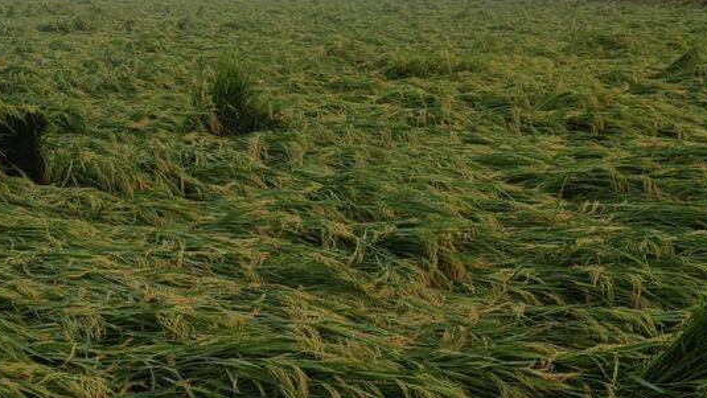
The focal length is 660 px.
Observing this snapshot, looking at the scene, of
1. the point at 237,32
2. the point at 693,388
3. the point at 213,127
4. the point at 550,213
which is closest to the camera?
the point at 693,388

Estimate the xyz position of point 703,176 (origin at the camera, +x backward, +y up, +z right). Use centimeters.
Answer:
(-551, 19, 300)

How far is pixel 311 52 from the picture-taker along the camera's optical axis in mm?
13917

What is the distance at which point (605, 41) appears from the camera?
1409 cm

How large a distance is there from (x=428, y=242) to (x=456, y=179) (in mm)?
1568

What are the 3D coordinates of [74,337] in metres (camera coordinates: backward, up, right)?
(-3.30, -0.67, -1.35)

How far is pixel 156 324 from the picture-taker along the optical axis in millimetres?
3408

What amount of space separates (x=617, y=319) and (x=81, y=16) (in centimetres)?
2209

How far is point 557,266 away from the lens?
13.6ft

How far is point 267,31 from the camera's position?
19.5 metres

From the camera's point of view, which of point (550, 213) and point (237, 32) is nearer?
point (550, 213)

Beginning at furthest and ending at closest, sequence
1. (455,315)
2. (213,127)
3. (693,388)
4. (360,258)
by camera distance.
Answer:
(213,127)
(360,258)
(455,315)
(693,388)

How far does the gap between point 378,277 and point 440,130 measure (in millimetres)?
3965

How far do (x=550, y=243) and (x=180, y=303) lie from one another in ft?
8.09

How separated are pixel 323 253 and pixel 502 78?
6.97 meters

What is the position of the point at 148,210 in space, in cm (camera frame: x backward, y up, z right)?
(-518, -9, -157)

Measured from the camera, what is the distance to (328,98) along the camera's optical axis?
933cm

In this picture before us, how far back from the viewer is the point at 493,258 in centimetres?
444

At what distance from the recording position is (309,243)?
462 cm

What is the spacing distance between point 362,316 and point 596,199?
2.79 metres

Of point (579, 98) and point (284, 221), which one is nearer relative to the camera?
point (284, 221)

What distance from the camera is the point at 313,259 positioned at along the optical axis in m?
4.13

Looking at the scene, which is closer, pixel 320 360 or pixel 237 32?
pixel 320 360
